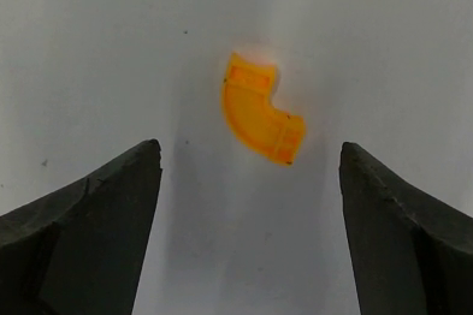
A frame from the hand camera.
TCP advance needed to reach the orange half-round lego at (272, 131):
1.4cm.
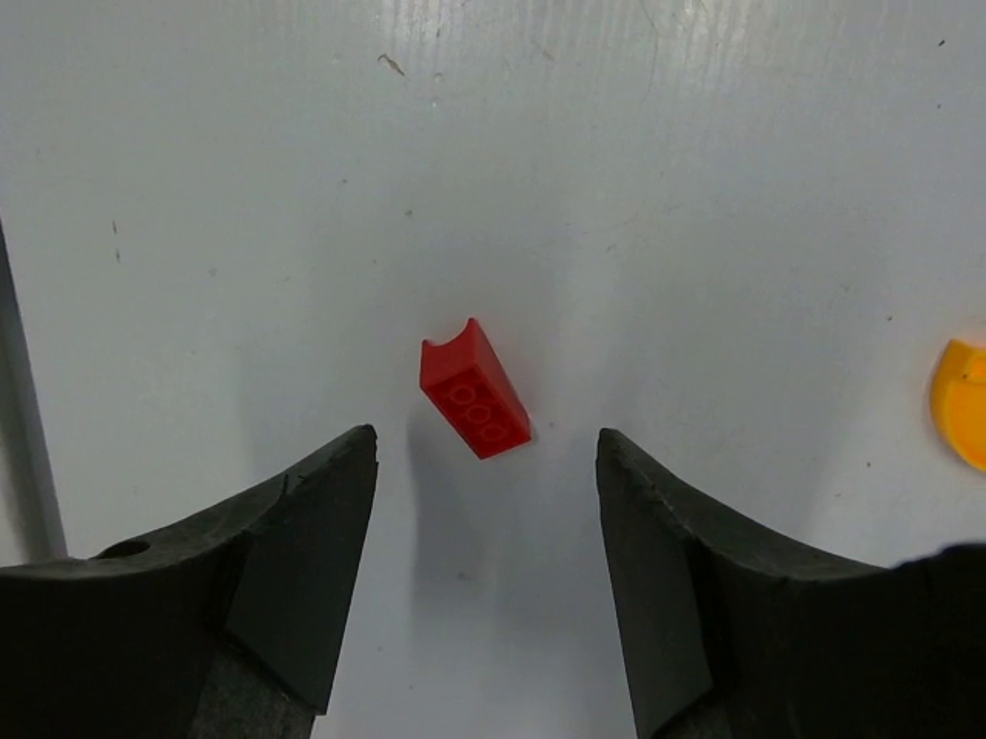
TCP advance needed to reach the orange curved lego at (960, 377):
1.2cm.
